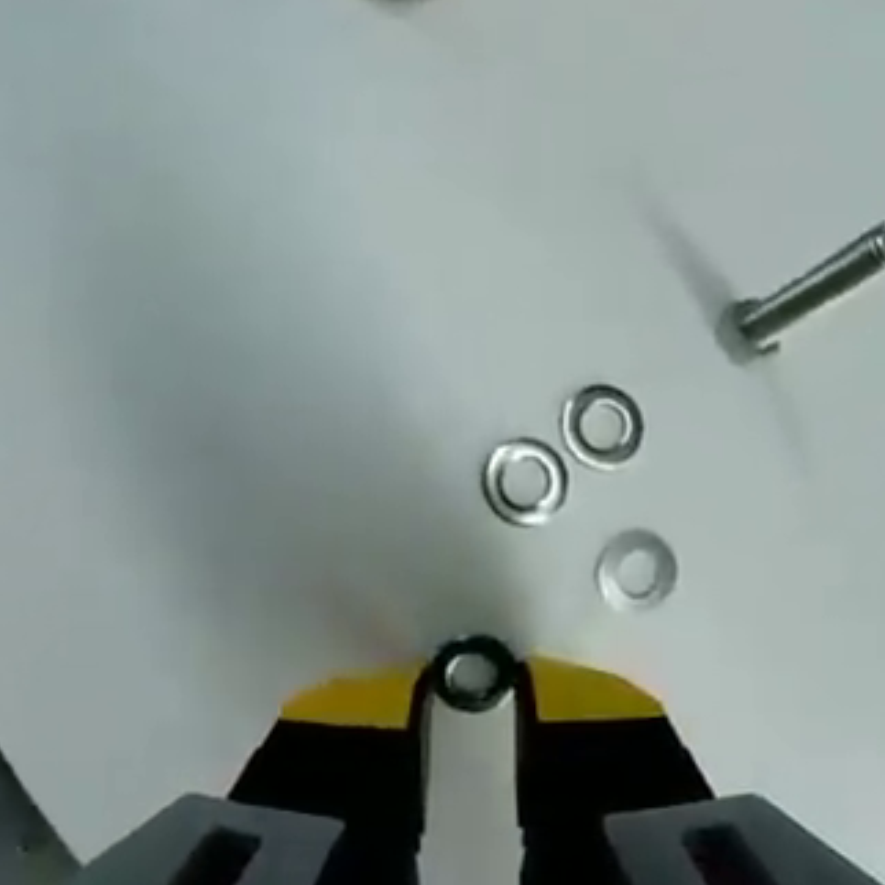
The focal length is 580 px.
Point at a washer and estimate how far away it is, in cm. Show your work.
Position in the image: (595, 397)
Endpoints: (603, 386), (603, 468)
Apparent size = 468 − 386 = 82 px
Actual size ≈ 1.9 cm
Distance = focal length × actual size ÷ apparent size = 580 × 1.9 ÷ 82 = 13.4 cm
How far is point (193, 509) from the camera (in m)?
0.125
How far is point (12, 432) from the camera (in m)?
0.127
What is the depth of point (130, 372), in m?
0.130
